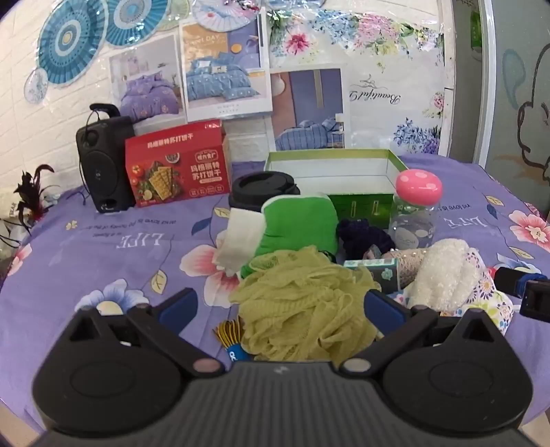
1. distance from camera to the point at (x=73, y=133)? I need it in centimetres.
53
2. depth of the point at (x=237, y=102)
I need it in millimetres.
540
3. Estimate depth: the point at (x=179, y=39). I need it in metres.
0.45
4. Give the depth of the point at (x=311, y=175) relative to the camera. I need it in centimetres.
58
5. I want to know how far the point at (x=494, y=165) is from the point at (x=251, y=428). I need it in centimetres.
101
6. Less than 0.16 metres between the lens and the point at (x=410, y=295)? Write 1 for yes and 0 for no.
0
